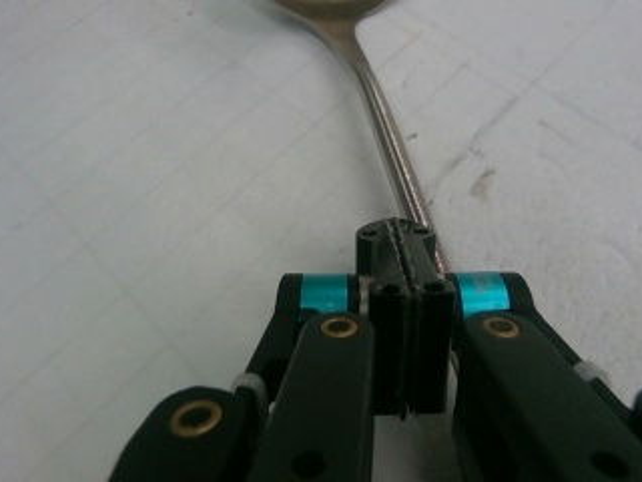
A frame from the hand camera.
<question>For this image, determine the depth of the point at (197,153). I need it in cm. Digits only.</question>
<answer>13.3</answer>
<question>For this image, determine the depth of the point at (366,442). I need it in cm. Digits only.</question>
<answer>4.8</answer>
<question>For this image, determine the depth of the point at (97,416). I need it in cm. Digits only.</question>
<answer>10.6</answer>
